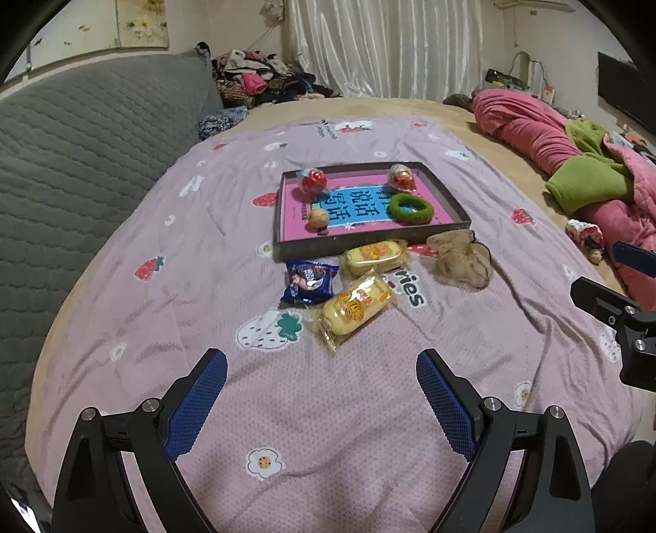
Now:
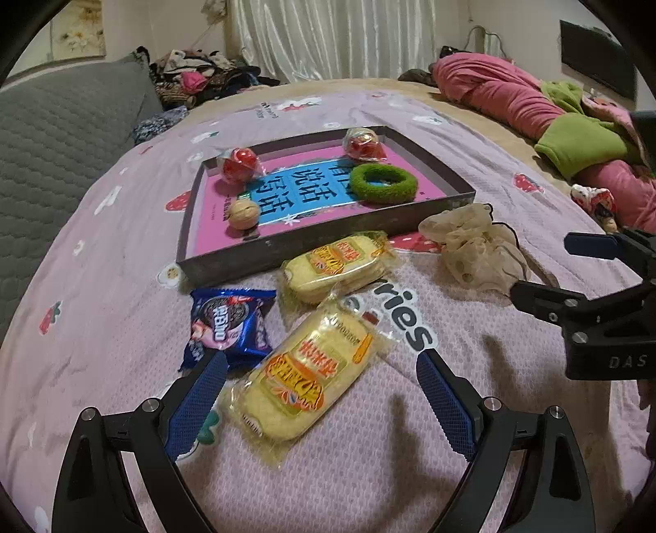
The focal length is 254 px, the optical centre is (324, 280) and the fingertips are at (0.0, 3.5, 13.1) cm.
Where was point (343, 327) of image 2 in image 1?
[376, 283]
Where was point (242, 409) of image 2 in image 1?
[322, 316]
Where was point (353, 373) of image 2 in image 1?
[379, 306]
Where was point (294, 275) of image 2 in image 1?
[352, 257]
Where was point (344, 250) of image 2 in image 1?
[381, 248]
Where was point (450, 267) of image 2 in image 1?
[440, 265]
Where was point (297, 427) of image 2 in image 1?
[348, 328]
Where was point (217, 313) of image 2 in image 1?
[306, 272]
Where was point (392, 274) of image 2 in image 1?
[406, 265]
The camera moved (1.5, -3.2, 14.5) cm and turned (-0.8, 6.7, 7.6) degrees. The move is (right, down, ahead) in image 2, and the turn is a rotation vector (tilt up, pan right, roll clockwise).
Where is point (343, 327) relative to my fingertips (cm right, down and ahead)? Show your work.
In image 1: (376, 283)
Lens distortion: small
With the camera's turn undone = (376, 283) rotated by (0.8, -6.7, -7.6) degrees = (345, 275)
Shift in y = 275 - 327 = -52 px
Pixels from centre = 275 - 280 = -5 px
Depth = (focal length * move down - pixels from centre * move ahead) / shift = (254 * (-3.2) - (-5) * 14.5) / (-52) = (-812.8 - (-72.5)) / (-52) = -740.3 / (-52) = 14.2 cm
Right of the camera = (x - centre x) * depth / focal length = (343 - 324) * 14.2 / 254 = 1.1 cm
Down from the camera = (y - centre y) * depth / focal length = (327 - 280) * 14.2 / 254 = 2.6 cm
From the fingertips = (right, down, depth) - fingertips = (1.1, 2.6, 14.2) - (0.0, 3.5, 13.1) = (1.1, -0.9, 1.1) cm
Between the fingers? maybe
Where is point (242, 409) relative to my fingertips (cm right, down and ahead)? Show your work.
In image 1: (322, 316)
Lens distortion: too large to triangulate
Depth by eye: about 11.4 cm
Right of the camera: about -4.2 cm
Down from the camera: about 6.7 cm
From the fingertips = (right, down, depth) - fingertips = (-4.2, 6.7, 11.4) - (0.0, 3.5, 13.1) = (-4.2, 3.2, -1.7) cm
Between the fingers? no
